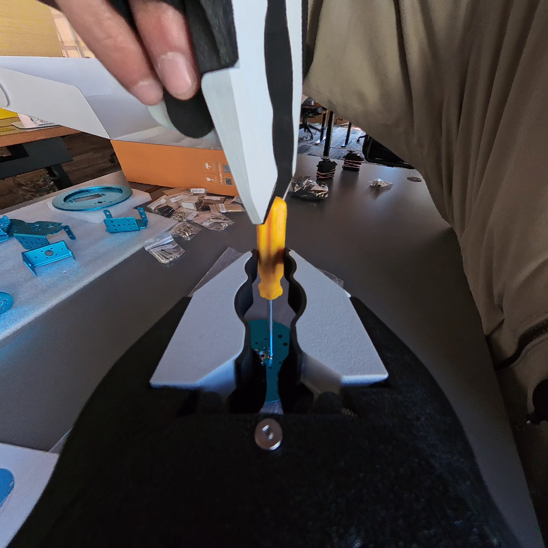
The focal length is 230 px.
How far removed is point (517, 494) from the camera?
5.89 inches

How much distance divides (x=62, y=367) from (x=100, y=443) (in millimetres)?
216

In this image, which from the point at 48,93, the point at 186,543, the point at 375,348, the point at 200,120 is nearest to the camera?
the point at 186,543

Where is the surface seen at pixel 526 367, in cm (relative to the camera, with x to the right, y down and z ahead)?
(21.2, 7.9, 19.3)

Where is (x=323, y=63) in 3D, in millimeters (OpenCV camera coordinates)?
(45, -191, 209)

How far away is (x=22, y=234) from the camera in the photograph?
0.306 metres

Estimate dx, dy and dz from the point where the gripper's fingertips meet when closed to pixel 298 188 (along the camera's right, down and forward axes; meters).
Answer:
(0.049, -0.157, 0.307)

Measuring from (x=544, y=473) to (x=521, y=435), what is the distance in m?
0.023

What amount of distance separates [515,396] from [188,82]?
1.023ft

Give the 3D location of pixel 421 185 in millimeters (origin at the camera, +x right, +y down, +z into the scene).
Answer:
(359, -214, 558)

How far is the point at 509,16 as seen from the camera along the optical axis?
16.7 centimetres

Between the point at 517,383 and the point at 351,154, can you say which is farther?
the point at 351,154

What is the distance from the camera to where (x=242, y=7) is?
2.60 inches

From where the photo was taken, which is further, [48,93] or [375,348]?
[48,93]

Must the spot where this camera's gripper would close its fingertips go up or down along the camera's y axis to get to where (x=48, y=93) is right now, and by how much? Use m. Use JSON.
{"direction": "up", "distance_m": 0.341}

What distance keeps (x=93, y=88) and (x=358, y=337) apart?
0.996 meters

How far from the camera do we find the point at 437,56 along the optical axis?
0.195 m

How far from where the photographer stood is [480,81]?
0.195m

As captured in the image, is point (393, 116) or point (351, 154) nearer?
point (393, 116)

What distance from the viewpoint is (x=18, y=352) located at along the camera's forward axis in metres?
0.213

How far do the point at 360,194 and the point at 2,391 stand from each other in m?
0.584

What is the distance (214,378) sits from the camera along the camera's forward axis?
0.214 feet

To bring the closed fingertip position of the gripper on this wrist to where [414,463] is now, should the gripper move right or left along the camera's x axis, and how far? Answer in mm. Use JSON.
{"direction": "right", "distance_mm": 28}

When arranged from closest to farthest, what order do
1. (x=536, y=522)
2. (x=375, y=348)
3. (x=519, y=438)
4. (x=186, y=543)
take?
(x=186, y=543), (x=375, y=348), (x=536, y=522), (x=519, y=438)

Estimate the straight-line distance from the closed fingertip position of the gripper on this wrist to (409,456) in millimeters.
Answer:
121

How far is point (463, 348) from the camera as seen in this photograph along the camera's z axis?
0.753 ft

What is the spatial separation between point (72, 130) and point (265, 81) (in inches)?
50.78
